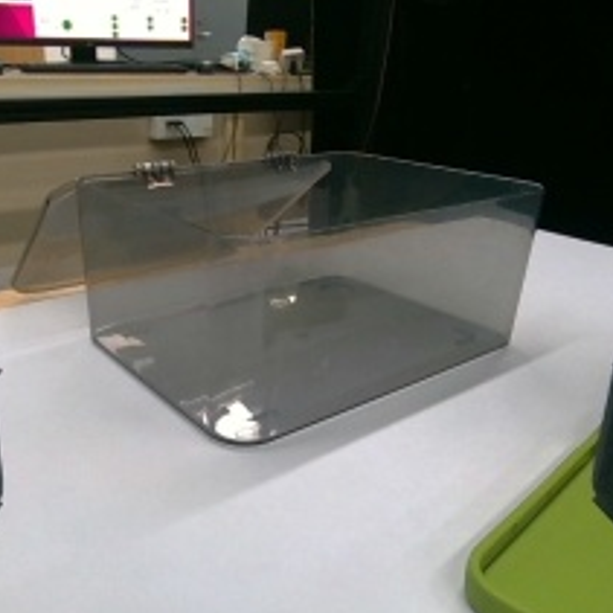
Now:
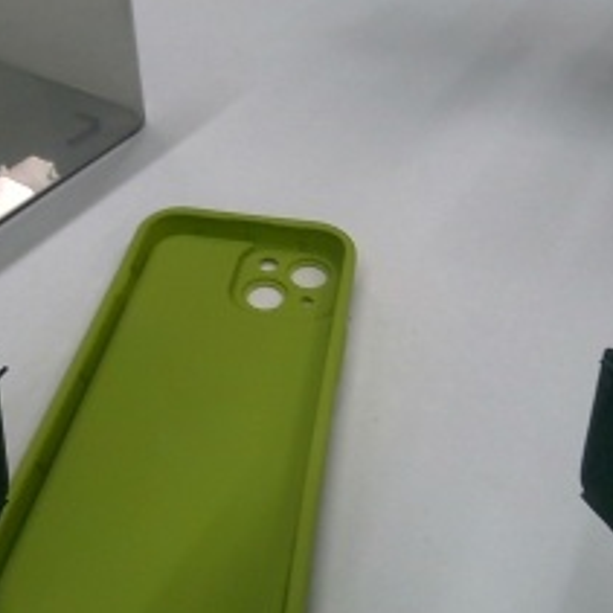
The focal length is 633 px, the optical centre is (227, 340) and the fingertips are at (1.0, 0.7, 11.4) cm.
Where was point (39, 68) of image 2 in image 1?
[420, 298]
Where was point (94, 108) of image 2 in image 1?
[468, 328]
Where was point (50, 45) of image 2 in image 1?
[439, 284]
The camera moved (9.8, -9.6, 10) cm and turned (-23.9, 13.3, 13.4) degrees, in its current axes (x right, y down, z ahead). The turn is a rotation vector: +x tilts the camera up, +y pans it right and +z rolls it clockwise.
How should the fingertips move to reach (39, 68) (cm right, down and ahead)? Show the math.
In image 1: (420, 298)
Lens distortion: small
Corrected for the turn = (420, 298) rotated by (23.9, -13.3, -13.4) degrees = (233, -15)
Disparity in x = 233 − 39 = 194 px
Pixels from centre = 233 − 227 = 6 px
Depth = (focal length × move right − pixels from centre × move ahead) / disparity = (633 × 9.8 − 6 × 10) / 194 = (6203.4 − 60) / 194 = 6143.4 / 194 = 31.7 cm
Right of the camera ≈ -9.5 cm
Down from the camera ≈ -13.7 cm
Offset = (right, down, depth) − fingertips = (-9.5, -13.7, 31.7) − (1.0, 0.7, 11.4) = (-10.5, -14.4, 20.3) cm
Between the fingers? no
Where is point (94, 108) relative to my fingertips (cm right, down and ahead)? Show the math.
In image 1: (468, 328)
Lens distortion: small
Corrected for the turn = (468, 328) rotated by (23.9, -13.3, -13.4) degrees = (286, 12)
Disparity in x = 286 − 94 = 192 px
Pixels from centre = 286 − 227 = 59 px
Depth = (focal length × move right − pixels from centre × move ahead) / disparity = (633 × 9.8 − 59 × 10) / 192 = (6203.4 − 590) / 192 = 5613.4 / 192 = 29.2 cm
Right of the camera = (x − centre x) × depth / focal length = (94 − 227) × 29.2 / 633 = -6.1 cm
Down from the camera = (y − centre y) × depth / focal length = (108 − 340) × 29.2 / 633 = -10.7 cm
Offset = (right, down, depth) − fingertips = (-6.1, -10.7, 29.2) − (1.0, 0.7, 11.4) = (-7.1, -11.4, 17.8) cm
Between the fingers? no
